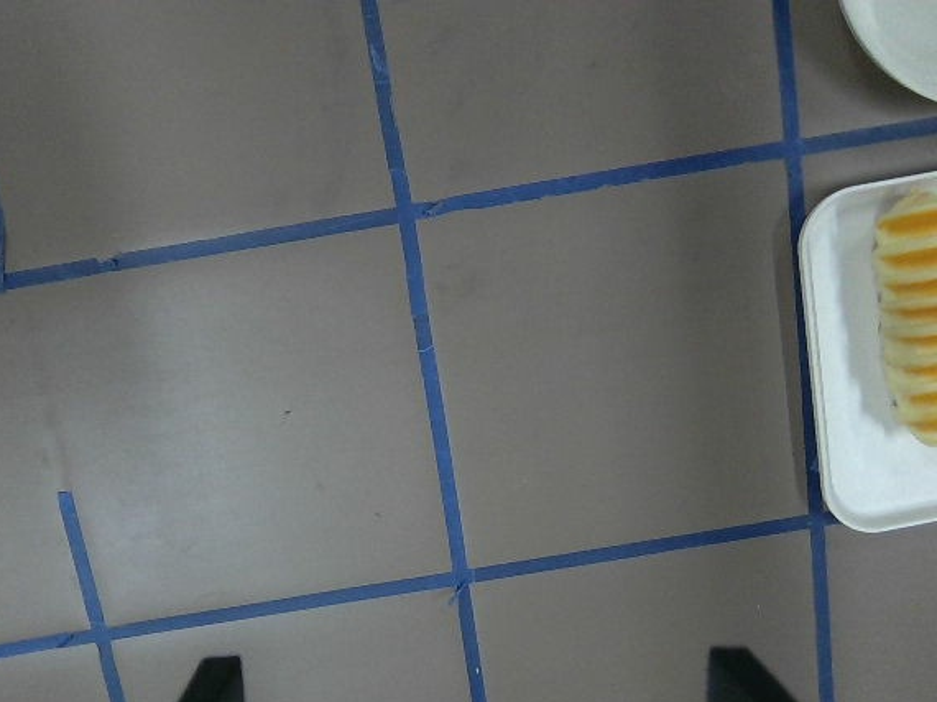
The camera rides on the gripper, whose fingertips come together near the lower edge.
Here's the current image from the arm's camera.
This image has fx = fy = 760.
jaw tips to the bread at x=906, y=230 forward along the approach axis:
29.2 cm
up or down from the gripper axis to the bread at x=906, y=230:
up
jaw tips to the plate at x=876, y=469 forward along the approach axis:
33.4 cm
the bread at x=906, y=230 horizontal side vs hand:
right
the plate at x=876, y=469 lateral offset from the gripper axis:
right: 28.9 cm
